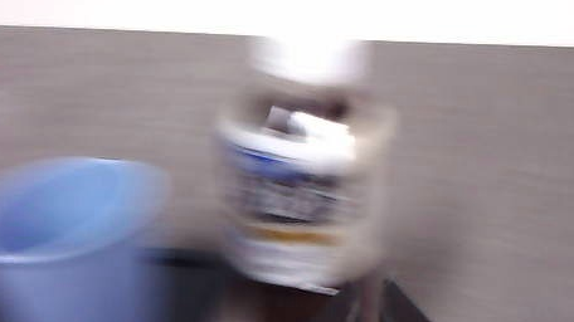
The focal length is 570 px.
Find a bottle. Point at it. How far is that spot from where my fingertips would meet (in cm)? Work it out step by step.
Where the fingertips would meet: pixel (370, 300), depth ≈ 12.3 cm
Bottle: pixel (303, 137), depth ≈ 21.0 cm
Forward = object depth - fingertip depth = 21.0 - 12.3 = 8.7 cm
Right of the fingertips ≈ -2.4 cm
Down from the fingertips ≈ -4.0 cm
Straight-line distance = sqrt(forward^2 + right^2 + down^2) = sqrt(8.7^2 + (-2.4)^2 + (-4.0)^2) = 9.9 cm
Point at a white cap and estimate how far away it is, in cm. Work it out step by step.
Pixel: (310, 59)
Edge pixels: (309, 35), (309, 83)
Span in the image = 83 - 35 = 48 px
Real span ≈ 1.7 cm
Depth = focal length * real span / span in the image = 570 * 1.7 / 48 = 20.2 cm
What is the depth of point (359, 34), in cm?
72.0
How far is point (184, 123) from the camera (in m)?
0.550
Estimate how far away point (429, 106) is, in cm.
57.7
